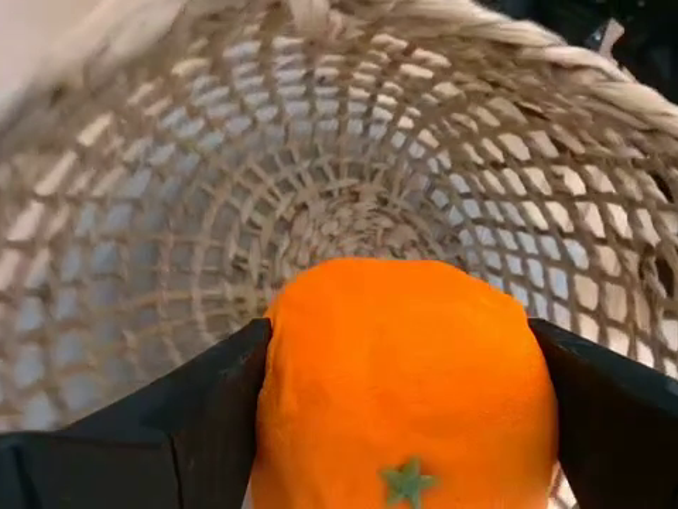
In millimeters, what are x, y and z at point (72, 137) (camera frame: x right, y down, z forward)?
(-117, -51, 206)

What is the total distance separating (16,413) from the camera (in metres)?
0.213

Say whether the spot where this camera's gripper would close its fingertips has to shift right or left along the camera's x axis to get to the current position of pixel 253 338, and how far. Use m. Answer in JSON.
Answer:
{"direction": "left", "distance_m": 0.033}

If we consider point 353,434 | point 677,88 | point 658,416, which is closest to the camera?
point 658,416

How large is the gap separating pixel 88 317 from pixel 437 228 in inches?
9.77

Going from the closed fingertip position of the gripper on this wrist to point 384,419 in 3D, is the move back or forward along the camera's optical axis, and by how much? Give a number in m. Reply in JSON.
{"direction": "back", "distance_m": 0.026}

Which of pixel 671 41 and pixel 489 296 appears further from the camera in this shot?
pixel 671 41

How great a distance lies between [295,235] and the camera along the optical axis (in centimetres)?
32.1

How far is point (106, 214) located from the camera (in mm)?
263

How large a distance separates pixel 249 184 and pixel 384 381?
256 mm

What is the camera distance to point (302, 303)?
0.104 m

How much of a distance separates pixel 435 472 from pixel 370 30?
0.115 m

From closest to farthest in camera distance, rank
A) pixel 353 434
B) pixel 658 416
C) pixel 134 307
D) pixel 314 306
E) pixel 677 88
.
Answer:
pixel 658 416
pixel 353 434
pixel 314 306
pixel 677 88
pixel 134 307

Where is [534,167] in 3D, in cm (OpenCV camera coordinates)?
(12.1, -5.3, 27.5)

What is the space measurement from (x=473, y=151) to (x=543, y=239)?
76 millimetres

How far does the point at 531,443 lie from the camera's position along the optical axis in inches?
3.25

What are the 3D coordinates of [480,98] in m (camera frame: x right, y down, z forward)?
(0.082, -0.089, 0.258)

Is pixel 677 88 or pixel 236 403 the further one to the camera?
pixel 677 88

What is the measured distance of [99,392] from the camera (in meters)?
0.259

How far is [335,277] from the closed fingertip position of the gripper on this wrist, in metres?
0.022

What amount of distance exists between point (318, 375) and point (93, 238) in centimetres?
21.8

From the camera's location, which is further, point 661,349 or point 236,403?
point 661,349

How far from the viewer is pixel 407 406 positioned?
3.24 inches

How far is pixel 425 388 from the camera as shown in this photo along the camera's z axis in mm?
83

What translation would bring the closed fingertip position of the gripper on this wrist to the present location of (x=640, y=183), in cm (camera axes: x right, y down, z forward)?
(12.6, -5.3, 9.9)

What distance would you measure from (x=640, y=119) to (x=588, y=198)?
0.122m

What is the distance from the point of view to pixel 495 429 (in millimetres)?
81
